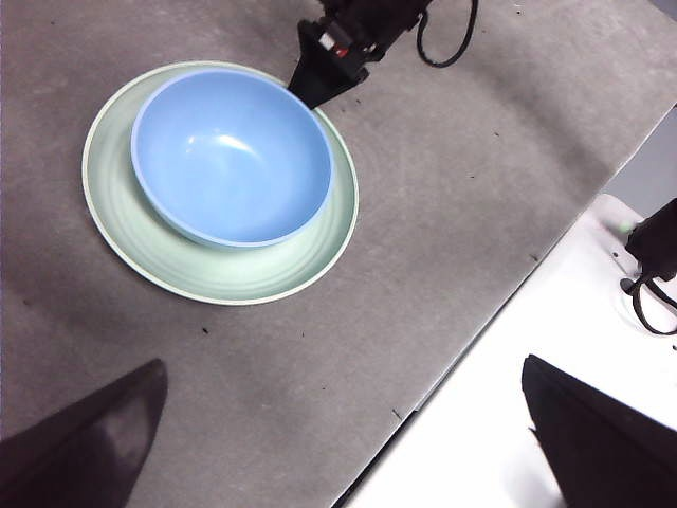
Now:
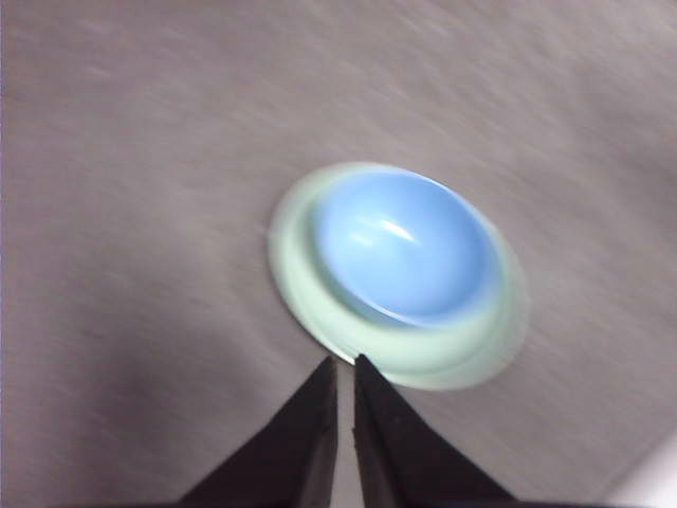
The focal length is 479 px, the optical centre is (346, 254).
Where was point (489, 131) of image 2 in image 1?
hidden
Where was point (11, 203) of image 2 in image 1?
out of view
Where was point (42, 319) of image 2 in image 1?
out of view
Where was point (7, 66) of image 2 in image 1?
out of view
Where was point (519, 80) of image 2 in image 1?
out of view
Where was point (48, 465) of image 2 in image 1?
out of view
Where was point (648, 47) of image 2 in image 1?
out of view
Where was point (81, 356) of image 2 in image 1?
out of view
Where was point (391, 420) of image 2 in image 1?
on the gripper
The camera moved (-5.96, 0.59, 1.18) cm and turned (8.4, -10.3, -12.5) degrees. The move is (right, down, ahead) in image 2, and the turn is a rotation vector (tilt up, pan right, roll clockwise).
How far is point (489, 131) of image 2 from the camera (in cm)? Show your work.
In image 1: hidden, so can't triangulate
Depth ≈ 54.3 cm
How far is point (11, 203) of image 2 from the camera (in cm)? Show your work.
In image 1: out of view, so can't triangulate
Depth ≈ 37.2 cm
